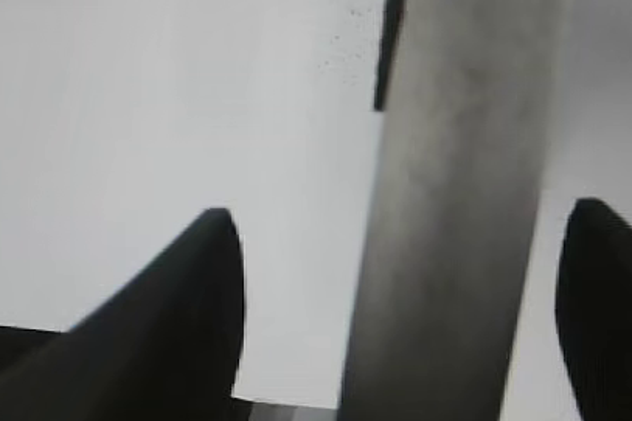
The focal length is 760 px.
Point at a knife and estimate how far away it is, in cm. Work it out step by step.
Location: (454, 121)
Opposite edges: (383, 122), (544, 148)
Apparent span = √((544 − 383)² + (148 − 122)²) = 163 px
Real span ≈ 1.6 cm
Depth = focal length × real span / apparent span = 760 × 1.6 / 163 = 7.5 cm
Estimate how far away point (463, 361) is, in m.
0.079
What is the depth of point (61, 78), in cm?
22.6
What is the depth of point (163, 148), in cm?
23.7
